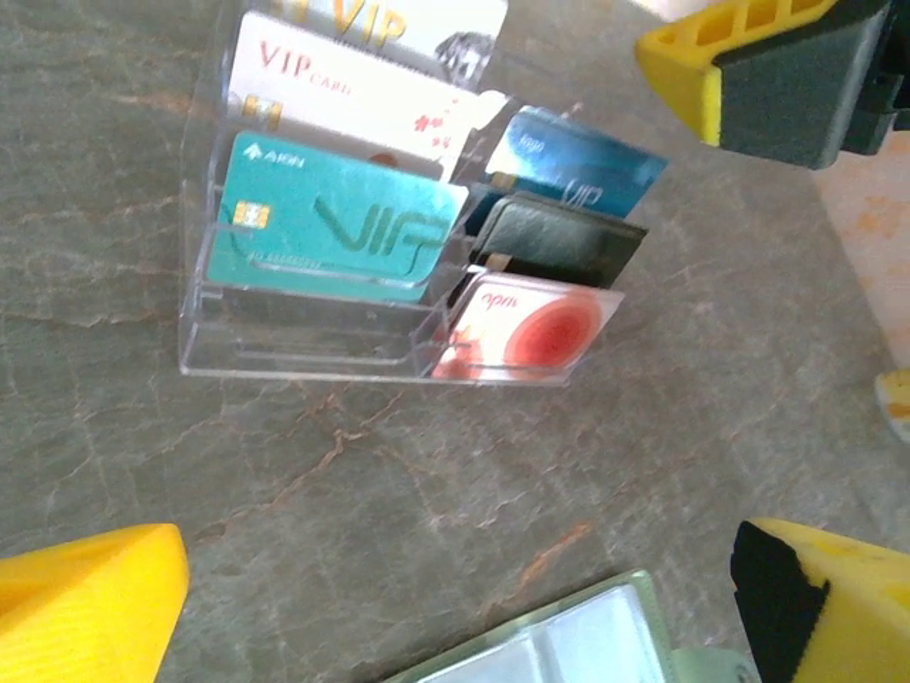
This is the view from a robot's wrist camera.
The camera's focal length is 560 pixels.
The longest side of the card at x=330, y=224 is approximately 8.5 cm.
